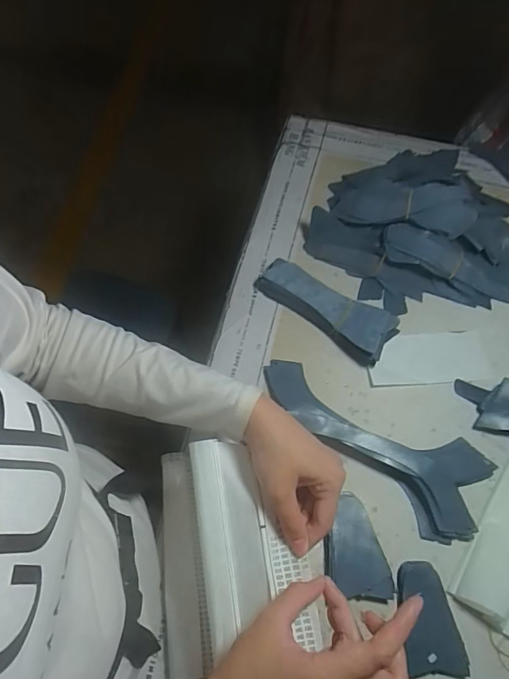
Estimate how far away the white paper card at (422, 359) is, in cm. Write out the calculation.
Opposite edges: (369, 371), (491, 363)
True size ≈ 14.7 cm
Apparent size = √((491 - 369)² + (371 - 363)²) = 122 px
Focal length ≈ 450 px
Depth = focal length × true size / apparent size = 450 × 14.7 / 122 = 54.2 cm
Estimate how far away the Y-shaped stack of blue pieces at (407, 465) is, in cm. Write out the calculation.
Opposite edges: (271, 361), (466, 541)
True size ≈ 28.8 cm
Apparent size = √((466 - 271)² + (541 - 361)²) = 265 px
Depth = focal length × true size / apparent size = 450 × 28.8 / 265 = 48.9 cm
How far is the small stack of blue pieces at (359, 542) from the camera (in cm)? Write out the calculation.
Opposite edges: (341, 494), (387, 604)
True size ≈ 11.9 cm
Apparent size = √((387 - 341)² + (604 - 494)²) = 119 px
Depth = focal length × true size / apparent size = 450 × 11.9 / 119 = 45.0 cm
